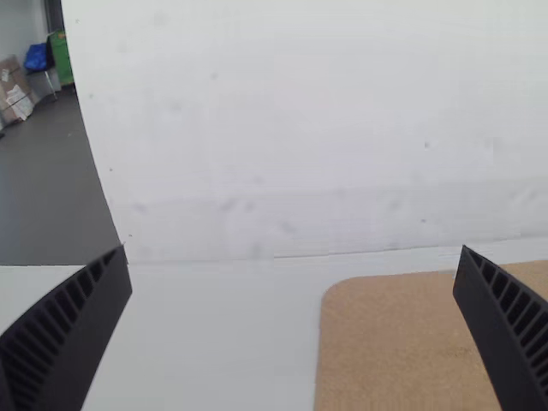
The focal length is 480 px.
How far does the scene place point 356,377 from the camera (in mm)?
378

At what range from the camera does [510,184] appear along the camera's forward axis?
0.755 m

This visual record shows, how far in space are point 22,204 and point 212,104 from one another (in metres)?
2.047

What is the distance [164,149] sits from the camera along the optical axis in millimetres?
787

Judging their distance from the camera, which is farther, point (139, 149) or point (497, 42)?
point (139, 149)

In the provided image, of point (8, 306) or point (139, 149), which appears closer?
point (8, 306)

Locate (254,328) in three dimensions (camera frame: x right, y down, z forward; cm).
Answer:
(-3.9, 11.1, 44.8)

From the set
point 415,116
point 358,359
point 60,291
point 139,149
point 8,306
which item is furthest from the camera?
point 139,149

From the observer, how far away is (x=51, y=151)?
290.2 cm

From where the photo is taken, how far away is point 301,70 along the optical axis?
0.696 meters

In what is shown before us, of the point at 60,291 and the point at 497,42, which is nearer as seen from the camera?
the point at 60,291

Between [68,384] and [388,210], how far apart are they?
2.467ft

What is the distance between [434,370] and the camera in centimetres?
36.9

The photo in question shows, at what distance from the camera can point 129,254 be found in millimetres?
917

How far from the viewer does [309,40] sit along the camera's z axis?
2.197 ft

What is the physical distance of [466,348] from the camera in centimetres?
38.4

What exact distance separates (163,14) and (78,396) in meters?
0.692

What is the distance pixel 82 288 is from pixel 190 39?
65.6 centimetres

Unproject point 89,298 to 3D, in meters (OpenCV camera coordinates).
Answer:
(-0.050, 0.021, 0.104)

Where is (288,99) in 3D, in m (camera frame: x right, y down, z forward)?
(-0.011, -0.178, 0.723)

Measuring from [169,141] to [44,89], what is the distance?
3.565 m

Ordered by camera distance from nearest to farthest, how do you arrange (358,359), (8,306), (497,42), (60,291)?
(60,291) → (358,359) → (8,306) → (497,42)

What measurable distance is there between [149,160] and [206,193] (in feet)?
0.396
